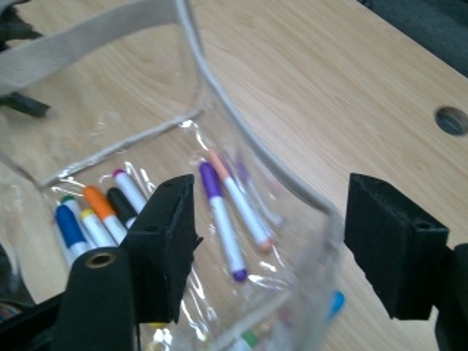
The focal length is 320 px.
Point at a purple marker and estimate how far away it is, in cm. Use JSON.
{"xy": [236, 265], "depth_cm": 30.8}
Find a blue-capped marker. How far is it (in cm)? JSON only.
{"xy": [75, 242], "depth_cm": 30.6}
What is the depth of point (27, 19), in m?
0.463
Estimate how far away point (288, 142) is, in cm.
39.1
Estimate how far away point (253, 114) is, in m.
0.407
